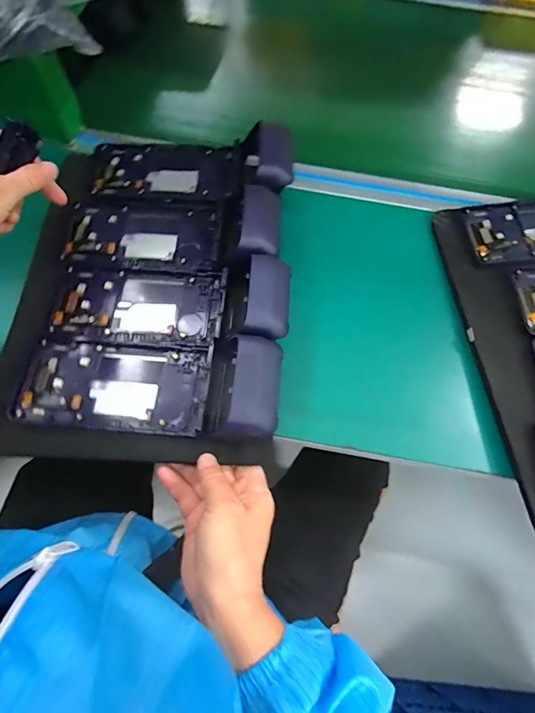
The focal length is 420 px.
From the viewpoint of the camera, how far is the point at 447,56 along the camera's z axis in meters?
0.750

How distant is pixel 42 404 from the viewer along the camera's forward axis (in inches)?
13.90

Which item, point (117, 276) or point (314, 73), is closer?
point (117, 276)

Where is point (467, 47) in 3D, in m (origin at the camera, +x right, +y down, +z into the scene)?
(0.352, -0.543, 0.734)

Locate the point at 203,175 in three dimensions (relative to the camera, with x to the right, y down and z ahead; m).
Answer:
(-0.073, -0.207, 0.476)

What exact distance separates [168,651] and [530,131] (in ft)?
2.877

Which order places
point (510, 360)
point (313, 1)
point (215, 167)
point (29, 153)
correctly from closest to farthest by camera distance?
point (29, 153), point (510, 360), point (215, 167), point (313, 1)

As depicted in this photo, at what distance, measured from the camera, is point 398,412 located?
39.2 cm

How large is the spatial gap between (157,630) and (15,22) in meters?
0.511

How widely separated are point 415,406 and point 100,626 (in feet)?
1.001

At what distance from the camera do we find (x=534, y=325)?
39.9 cm

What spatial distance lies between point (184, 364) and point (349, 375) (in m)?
0.160

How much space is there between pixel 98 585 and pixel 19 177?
12.19 inches

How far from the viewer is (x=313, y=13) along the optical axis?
760 mm

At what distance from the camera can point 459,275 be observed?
43.4 centimetres

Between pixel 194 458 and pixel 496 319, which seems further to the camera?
pixel 496 319

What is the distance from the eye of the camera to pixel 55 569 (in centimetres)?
22.7

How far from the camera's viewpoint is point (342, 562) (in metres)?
0.528

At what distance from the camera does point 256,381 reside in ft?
1.038

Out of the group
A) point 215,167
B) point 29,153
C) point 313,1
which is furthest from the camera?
point 313,1

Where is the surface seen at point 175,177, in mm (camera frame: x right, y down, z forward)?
(-105, -204, 477)

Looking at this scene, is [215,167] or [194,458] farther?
[215,167]

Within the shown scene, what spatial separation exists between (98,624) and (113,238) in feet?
1.155
